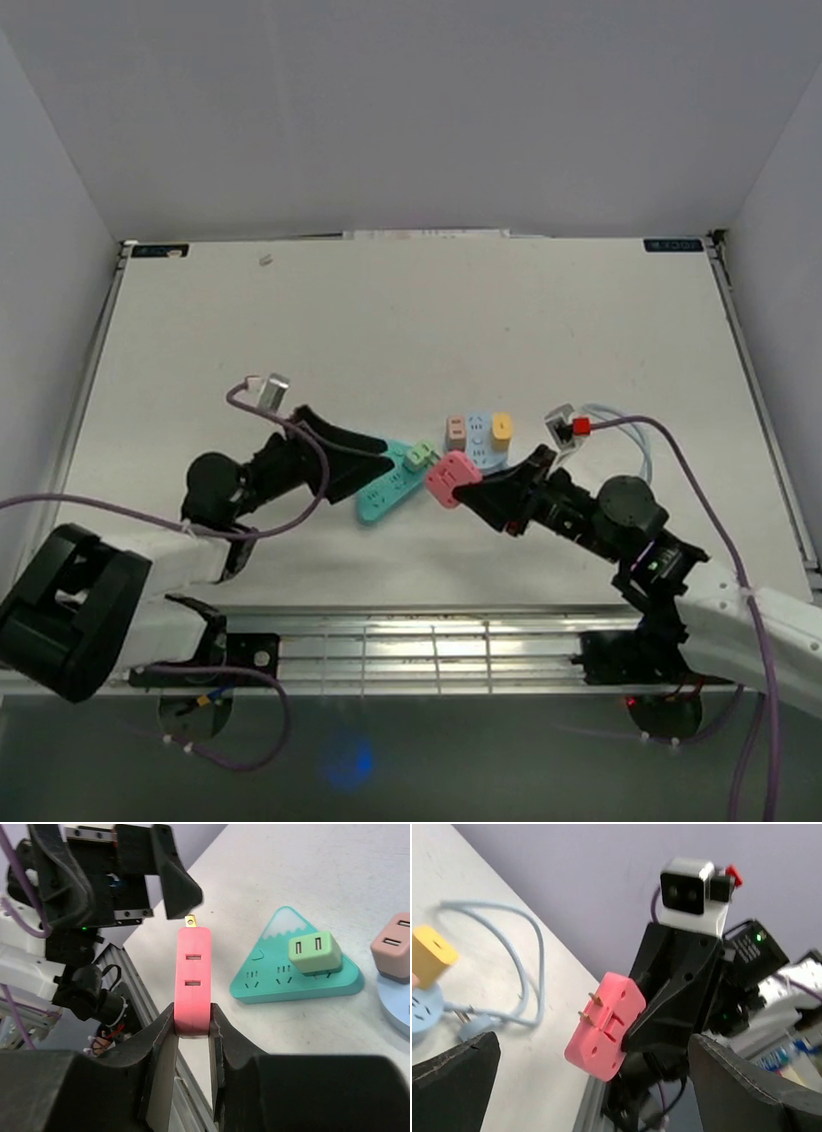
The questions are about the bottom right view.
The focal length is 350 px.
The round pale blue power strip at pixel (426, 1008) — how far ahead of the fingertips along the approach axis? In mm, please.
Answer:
116 millimetres
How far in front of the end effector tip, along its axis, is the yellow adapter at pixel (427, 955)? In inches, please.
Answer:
5.7 inches
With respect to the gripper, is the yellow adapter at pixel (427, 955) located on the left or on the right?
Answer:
left
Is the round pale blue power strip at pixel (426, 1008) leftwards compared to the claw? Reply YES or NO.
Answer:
YES
